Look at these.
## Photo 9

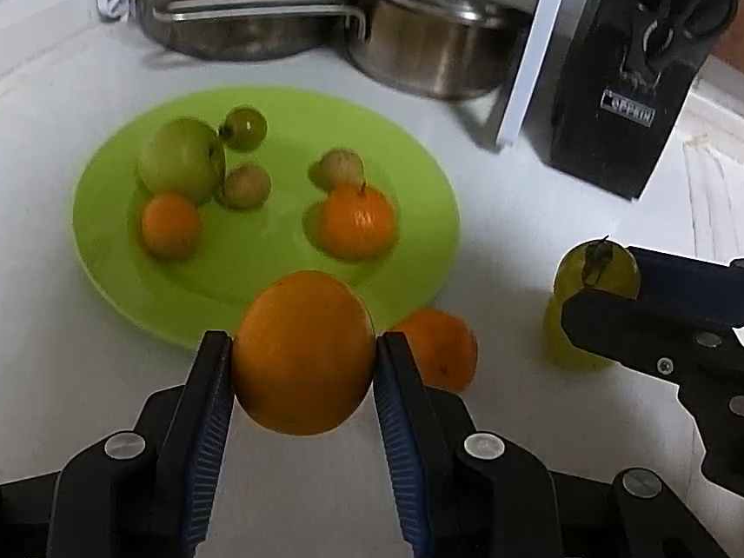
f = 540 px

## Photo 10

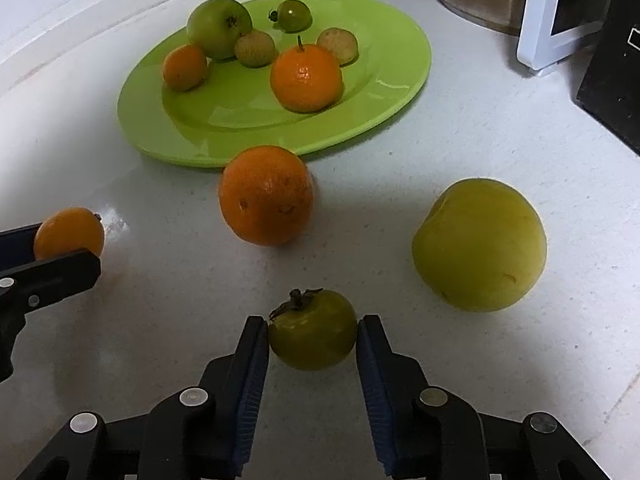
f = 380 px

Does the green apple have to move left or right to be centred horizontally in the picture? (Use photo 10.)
right
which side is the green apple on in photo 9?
left
